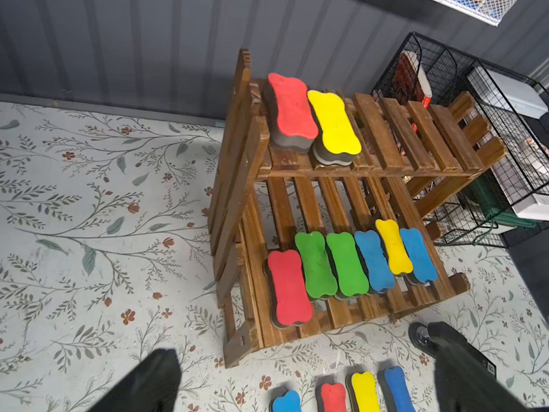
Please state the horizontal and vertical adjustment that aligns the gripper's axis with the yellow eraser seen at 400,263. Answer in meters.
right by 0.120, down by 0.144
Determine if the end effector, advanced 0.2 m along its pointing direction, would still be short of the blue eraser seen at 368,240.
Yes.
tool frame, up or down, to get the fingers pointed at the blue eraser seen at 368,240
down
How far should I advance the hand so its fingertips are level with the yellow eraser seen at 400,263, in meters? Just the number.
0.224
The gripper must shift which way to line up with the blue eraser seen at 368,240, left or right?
right
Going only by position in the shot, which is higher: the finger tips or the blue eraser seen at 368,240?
The blue eraser seen at 368,240.
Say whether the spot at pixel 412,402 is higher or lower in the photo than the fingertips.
Lower.
